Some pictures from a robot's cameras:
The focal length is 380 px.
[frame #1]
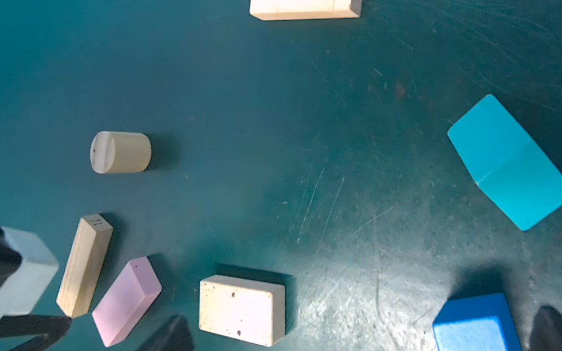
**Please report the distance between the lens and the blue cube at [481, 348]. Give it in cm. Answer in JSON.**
{"value_cm": 15.8}

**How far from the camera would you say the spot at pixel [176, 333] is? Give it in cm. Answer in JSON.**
{"value_cm": 10.1}

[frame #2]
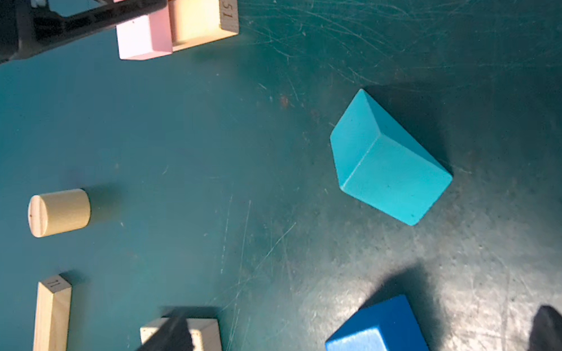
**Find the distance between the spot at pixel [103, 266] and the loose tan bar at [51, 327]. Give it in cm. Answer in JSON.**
{"value_cm": 7.5}

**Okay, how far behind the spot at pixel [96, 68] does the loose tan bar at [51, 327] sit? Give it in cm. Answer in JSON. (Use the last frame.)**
{"value_cm": 4.9}

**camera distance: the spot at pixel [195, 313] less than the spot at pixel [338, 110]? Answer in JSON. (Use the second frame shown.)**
{"value": false}

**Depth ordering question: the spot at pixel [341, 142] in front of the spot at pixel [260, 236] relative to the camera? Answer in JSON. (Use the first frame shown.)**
{"value": true}

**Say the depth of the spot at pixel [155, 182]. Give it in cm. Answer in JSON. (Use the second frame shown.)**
{"value_cm": 28.7}

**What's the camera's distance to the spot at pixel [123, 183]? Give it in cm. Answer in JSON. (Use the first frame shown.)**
{"value_cm": 35.0}

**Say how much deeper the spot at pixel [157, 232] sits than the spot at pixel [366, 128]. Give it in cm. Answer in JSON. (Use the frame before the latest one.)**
{"value_cm": 11.0}

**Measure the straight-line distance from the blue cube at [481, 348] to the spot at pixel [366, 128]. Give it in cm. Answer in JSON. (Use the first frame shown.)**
{"value_cm": 11.5}

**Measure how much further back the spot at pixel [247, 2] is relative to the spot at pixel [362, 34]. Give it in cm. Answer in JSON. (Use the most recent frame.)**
{"value_cm": 4.3}

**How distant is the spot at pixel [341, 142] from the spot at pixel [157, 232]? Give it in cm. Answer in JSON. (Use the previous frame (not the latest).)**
{"value_cm": 17.3}

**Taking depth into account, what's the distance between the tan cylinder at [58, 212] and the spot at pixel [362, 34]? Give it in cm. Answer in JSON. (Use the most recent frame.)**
{"value_cm": 26.7}

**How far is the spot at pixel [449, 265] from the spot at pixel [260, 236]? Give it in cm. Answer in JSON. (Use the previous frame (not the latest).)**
{"value_cm": 12.3}

